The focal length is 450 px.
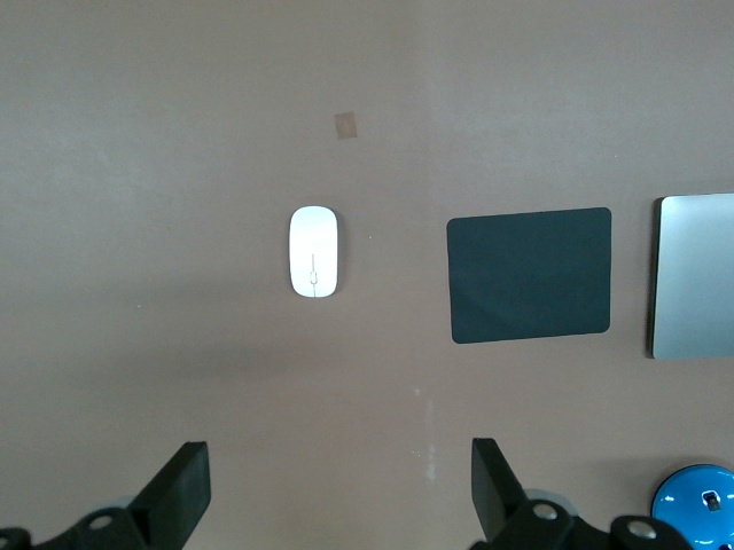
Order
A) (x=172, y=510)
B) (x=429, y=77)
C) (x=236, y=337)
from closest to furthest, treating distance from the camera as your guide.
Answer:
1. (x=172, y=510)
2. (x=429, y=77)
3. (x=236, y=337)

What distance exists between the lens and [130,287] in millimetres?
560

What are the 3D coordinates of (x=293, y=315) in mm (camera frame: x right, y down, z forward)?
(-99, 46, 569)

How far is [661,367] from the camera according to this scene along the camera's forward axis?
0.58 metres

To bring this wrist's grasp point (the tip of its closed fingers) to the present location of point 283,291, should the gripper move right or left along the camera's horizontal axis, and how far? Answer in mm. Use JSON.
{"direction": "left", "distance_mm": 99}

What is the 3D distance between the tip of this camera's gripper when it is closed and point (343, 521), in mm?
535

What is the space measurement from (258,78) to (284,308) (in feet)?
0.91

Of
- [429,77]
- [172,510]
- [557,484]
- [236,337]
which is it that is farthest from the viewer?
[557,484]

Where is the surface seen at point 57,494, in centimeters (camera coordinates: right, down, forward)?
(-43.3, 29.7, 61.0)

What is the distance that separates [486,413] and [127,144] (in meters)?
0.57

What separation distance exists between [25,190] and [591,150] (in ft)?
2.26

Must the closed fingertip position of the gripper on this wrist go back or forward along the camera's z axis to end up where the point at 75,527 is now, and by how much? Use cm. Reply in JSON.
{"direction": "back", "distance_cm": 6.1}

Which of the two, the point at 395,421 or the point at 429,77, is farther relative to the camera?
the point at 395,421

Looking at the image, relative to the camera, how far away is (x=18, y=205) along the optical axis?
21.29 inches

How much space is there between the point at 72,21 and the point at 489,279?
1.886 ft

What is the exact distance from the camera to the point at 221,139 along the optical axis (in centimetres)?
52.9

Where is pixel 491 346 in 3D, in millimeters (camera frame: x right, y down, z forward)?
(157, 87, 577)

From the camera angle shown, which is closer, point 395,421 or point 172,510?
point 172,510

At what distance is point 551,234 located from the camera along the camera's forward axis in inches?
21.73

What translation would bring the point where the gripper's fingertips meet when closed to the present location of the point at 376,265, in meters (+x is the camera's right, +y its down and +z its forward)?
(0.018, -0.081, 0.394)

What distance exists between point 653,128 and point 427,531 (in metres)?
0.60

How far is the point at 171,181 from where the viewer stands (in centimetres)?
53.7

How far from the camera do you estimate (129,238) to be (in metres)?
0.55

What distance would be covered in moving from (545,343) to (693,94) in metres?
0.34

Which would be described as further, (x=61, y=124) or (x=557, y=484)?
(x=557, y=484)

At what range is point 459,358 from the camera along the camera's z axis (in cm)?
58.0

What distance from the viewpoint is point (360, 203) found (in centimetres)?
54.5
